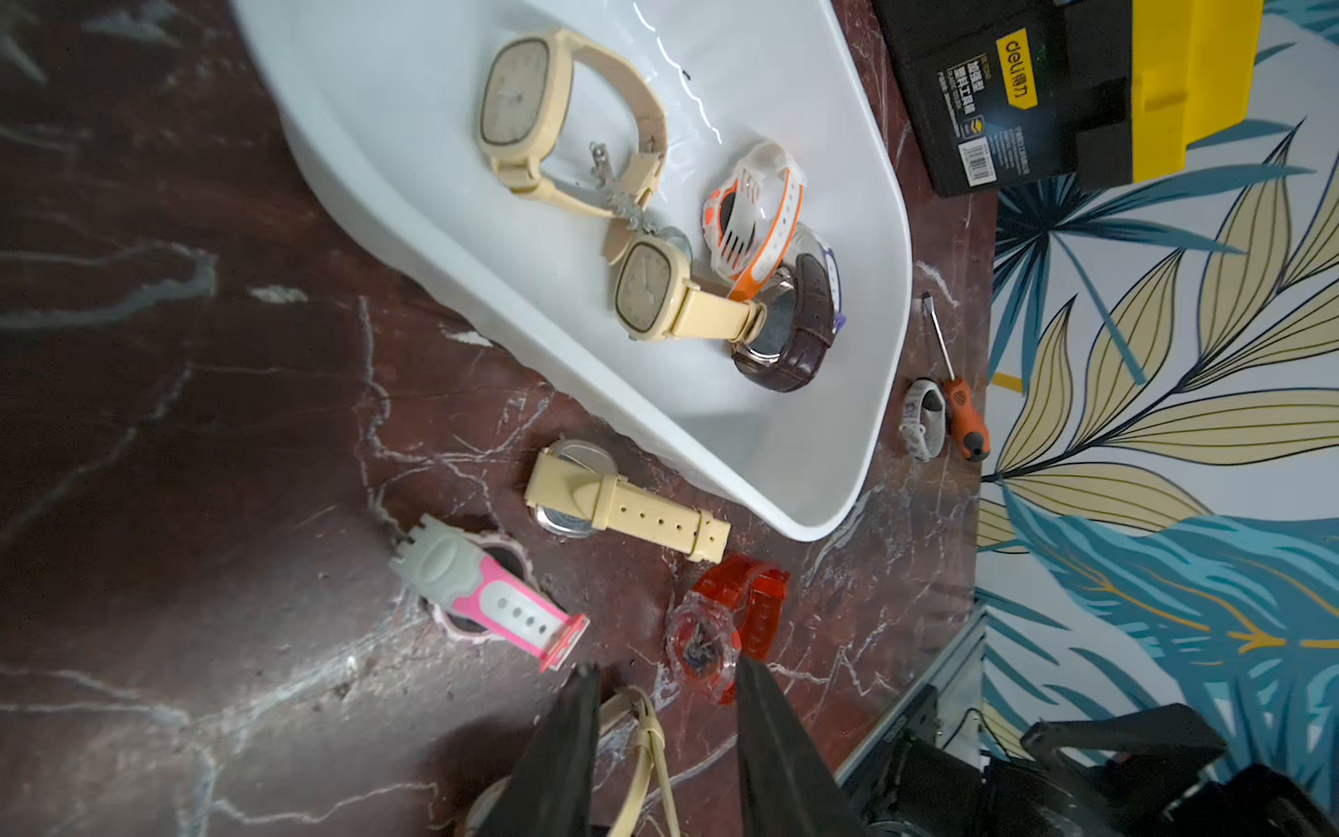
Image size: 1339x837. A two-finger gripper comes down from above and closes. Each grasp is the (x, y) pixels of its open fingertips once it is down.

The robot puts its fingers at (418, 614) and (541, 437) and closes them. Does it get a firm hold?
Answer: No

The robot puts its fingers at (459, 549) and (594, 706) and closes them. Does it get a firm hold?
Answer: No

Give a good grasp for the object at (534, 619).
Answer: [[434, 638], [515, 529]]

